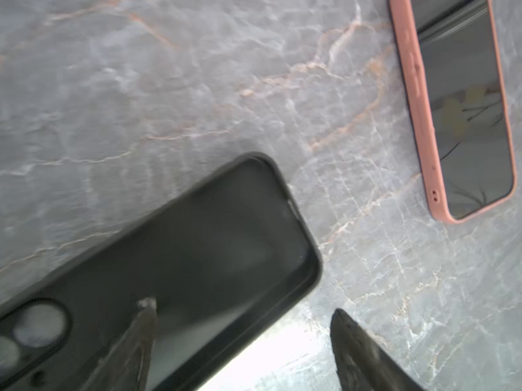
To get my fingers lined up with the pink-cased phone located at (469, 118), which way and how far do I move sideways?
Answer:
Right 15 cm.
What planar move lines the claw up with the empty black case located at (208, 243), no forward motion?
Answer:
Left 1 cm, up 2 cm.
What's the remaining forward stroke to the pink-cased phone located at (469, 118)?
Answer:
9 cm.
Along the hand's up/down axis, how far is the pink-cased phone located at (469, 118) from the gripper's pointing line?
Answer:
Up 6 cm.
